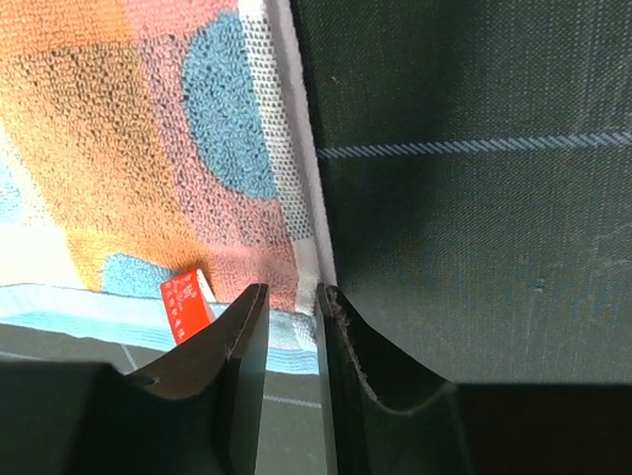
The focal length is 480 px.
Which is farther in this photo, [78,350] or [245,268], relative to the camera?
[78,350]

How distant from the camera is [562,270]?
0.13 metres

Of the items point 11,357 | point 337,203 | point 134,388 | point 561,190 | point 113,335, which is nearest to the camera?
point 134,388

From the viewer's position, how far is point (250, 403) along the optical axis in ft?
0.34

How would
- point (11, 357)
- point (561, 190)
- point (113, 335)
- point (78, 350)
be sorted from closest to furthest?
point (561, 190), point (113, 335), point (78, 350), point (11, 357)

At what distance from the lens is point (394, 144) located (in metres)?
0.12

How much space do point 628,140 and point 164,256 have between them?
0.14 m

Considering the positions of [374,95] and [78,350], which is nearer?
[374,95]

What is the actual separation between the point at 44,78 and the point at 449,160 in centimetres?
11.7

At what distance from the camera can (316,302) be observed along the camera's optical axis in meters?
0.15

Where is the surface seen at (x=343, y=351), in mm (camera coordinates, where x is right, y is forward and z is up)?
(5, 94, -22)

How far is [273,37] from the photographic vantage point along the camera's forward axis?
4.45 inches

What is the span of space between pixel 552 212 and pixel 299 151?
2.57 inches

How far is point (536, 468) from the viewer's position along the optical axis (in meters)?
0.03

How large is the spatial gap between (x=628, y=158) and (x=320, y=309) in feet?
0.28

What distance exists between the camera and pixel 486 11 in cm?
10.0

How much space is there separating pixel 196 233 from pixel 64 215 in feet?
0.18

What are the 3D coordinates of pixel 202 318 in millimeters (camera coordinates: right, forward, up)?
(-38, 161, -27)

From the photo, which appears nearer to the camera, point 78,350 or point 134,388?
point 134,388

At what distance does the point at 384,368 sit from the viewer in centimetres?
8.5

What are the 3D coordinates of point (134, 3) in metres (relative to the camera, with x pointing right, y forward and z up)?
(-0.045, 0.117, 0.058)

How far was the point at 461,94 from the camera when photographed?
0.362ft
